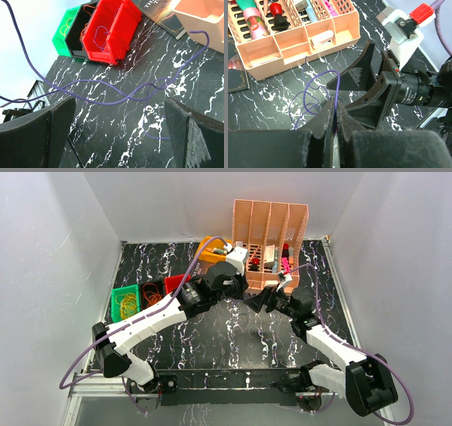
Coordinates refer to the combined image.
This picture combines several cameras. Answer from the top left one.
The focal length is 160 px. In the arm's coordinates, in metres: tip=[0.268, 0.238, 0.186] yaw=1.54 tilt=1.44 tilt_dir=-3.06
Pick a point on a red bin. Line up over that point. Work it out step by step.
Red bin: pixel (112, 28)
Spot straight below the gripper: (185, 131)
Gap right in the image ≈ -0.095 m
Gap up in the image ≈ 0.236 m
Image right, in the arm's axes = (cos(yaw), sin(yaw)) = (cos(1.54), sin(1.54)) = (0.031, 1.000)
Image up, in the arm's axes = (-sin(yaw), cos(yaw)) = (-1.000, 0.031)
Move = gap right × image right + gap up × image up = -0.095 × (0.031, 1.000) + 0.236 × (-1.000, 0.031) = (-0.239, -0.088) m
Goal = tip + move = (0.268, 0.238) + (-0.239, -0.088) = (0.029, 0.150) m
Distance to move = √((-0.239)² + (-0.088)²) = 0.255 m
Lined up already (within 0.02 m)? 0.255 ≥ 0.02, so no
